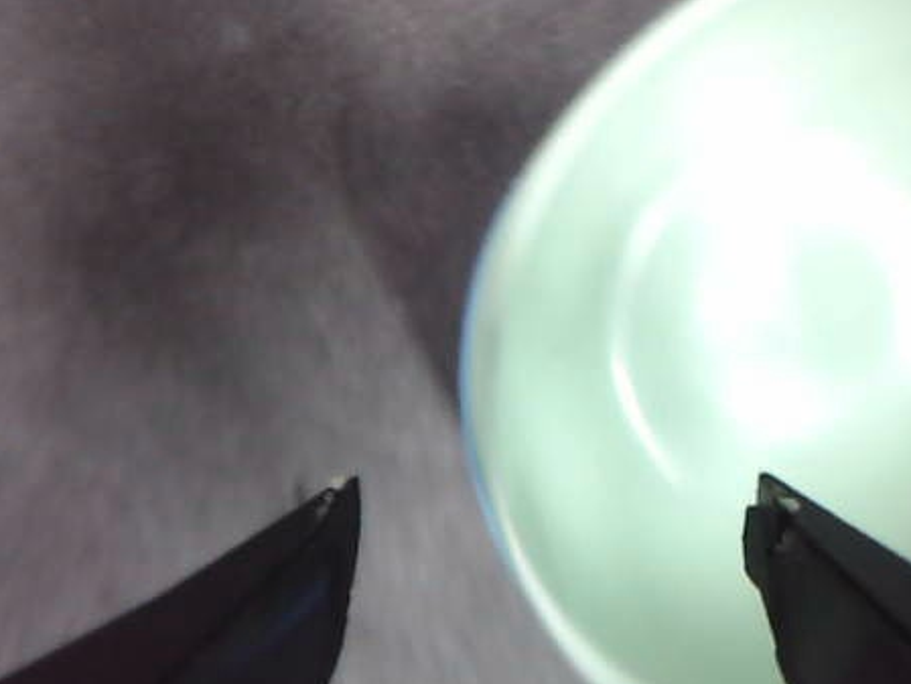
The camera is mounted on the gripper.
- How far off are the gripper fingertips from the pale green bowl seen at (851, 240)? Answer in inches. No need to be exact. Use a full sentence.
- The distance separating the pale green bowl from the fingertips is 5 in.
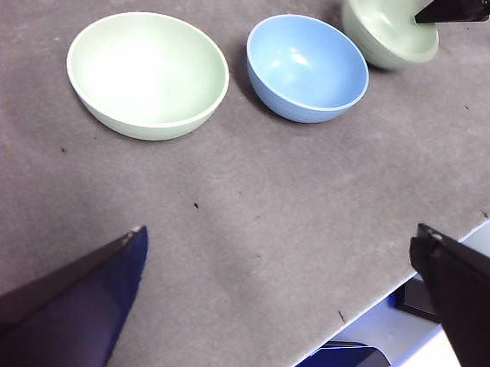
- How far off are the gripper fingertips from the blue bowl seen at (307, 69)? Answer in inches. No need to be exact. Use a full sentence.
- The distance separating the blue bowl from the fingertips is 15 in.
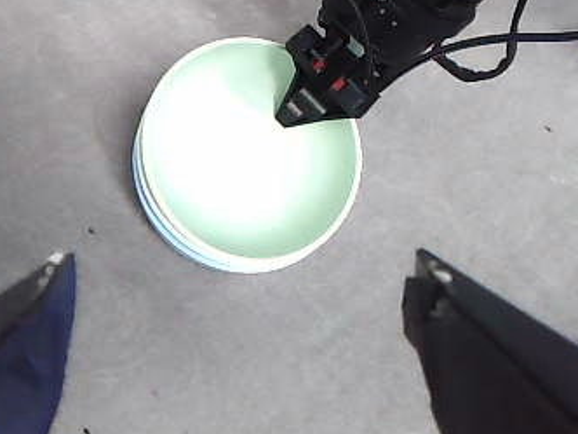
- How far off are the gripper fingertips from the pale green bowl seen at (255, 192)? Answer in inches. No need to be exact. Use a full sentence.
- The distance separating the pale green bowl from the fingertips is 15 in.
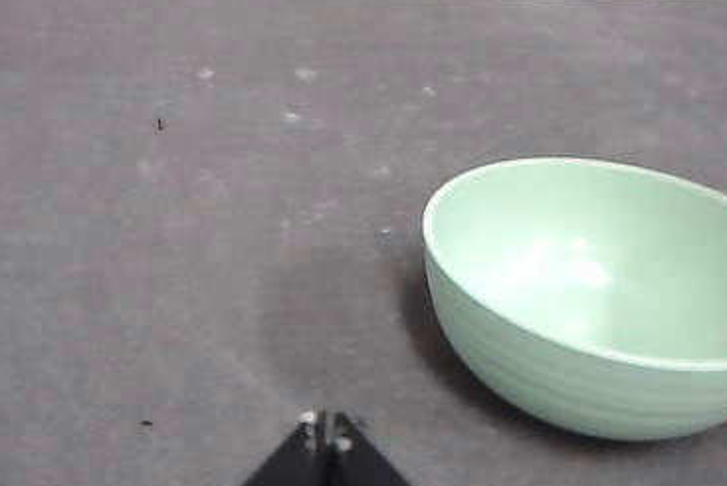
- How far off are the gripper fingertips from the pale green bowl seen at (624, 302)? Answer in inches. No need to be exact. Use a full sentence.
- The distance separating the pale green bowl from the fingertips is 10 in.
